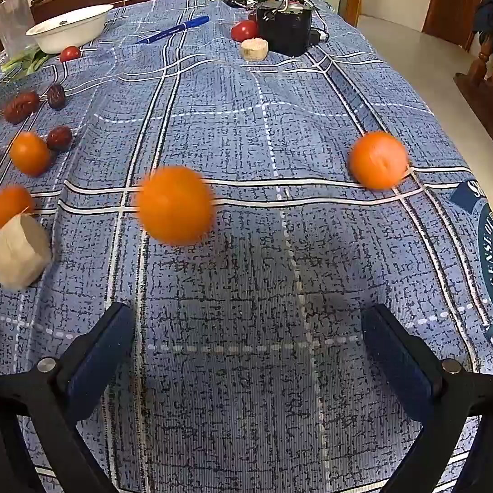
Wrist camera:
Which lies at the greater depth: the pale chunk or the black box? black box
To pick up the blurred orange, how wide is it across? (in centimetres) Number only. 3.3
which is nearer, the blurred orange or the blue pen blurred orange
